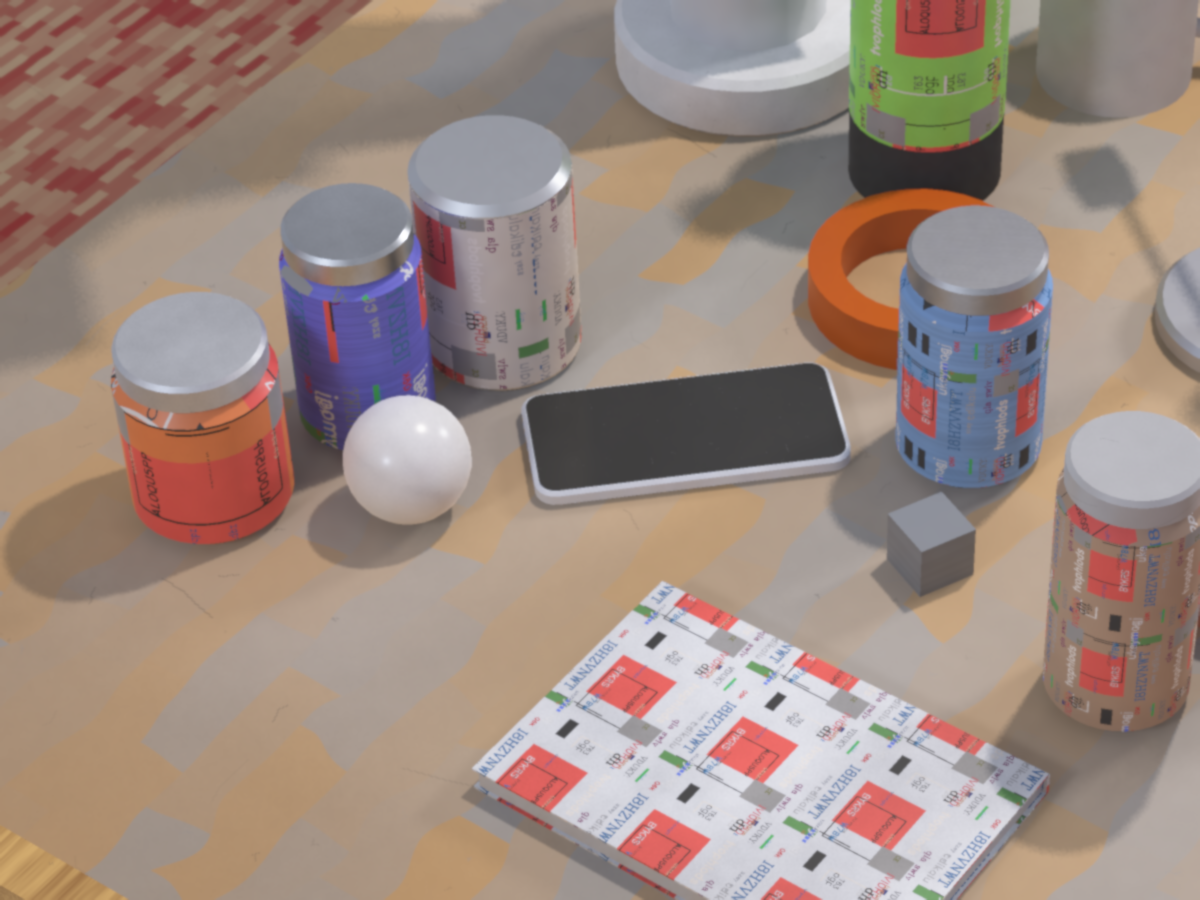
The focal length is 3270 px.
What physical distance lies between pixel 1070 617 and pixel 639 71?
0.465 meters

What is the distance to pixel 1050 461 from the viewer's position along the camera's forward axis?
57.83 inches

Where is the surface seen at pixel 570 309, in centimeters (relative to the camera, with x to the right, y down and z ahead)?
(-1.4, -6.5, 150.7)

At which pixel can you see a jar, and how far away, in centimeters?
(973,346), 139.4 centimeters

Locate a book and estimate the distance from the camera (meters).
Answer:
(754,769), 1.324 meters

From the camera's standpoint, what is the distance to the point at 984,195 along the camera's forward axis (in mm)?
1607

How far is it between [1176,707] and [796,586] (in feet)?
0.574

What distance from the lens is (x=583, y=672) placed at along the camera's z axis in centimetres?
136.8

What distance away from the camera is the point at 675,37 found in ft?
5.448

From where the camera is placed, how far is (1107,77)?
163.8cm

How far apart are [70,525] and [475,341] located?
0.201 meters

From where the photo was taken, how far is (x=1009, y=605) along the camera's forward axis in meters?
1.403

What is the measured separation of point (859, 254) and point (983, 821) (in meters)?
0.365

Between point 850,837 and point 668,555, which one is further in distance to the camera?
point 668,555

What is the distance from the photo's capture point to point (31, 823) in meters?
1.334

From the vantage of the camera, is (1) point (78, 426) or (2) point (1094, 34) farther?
(2) point (1094, 34)

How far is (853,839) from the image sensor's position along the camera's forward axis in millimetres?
1295

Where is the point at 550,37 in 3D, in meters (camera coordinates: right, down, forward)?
(-0.026, -0.218, 1.725)

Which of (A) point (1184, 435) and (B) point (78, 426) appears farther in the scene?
(B) point (78, 426)
